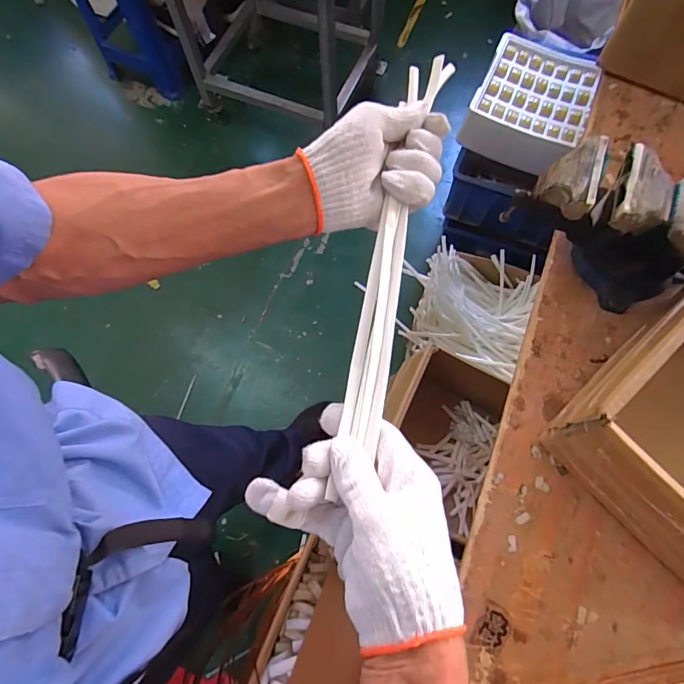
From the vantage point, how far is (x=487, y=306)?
1151 millimetres

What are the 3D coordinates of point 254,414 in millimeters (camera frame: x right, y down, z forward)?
(-278, 230, 1358)

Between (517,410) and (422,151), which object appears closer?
(422,151)

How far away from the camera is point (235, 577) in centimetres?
120.6

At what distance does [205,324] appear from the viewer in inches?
57.70

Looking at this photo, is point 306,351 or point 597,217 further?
point 306,351

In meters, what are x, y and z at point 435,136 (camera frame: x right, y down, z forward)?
(0.081, -0.179, 0.371)

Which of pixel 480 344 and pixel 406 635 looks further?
pixel 480 344

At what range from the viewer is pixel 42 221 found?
299mm

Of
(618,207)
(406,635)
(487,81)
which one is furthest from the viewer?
(487,81)

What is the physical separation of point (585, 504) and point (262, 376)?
103.5 cm

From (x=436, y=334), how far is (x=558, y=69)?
2.621 ft

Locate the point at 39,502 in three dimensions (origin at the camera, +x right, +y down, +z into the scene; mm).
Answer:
(-213, 113, 299)

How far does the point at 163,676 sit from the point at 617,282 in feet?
4.267

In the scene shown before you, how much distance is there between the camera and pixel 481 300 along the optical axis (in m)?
1.155

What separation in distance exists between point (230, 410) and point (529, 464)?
1.002 m

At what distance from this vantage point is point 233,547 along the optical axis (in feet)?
4.135

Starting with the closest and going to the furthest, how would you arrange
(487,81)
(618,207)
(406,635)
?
1. (406,635)
2. (618,207)
3. (487,81)

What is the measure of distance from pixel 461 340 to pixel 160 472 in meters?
0.810

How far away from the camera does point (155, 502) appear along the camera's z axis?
48.8 cm

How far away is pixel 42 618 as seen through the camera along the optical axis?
28.3 centimetres

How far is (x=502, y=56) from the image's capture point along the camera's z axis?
1115mm

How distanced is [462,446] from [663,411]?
435 millimetres
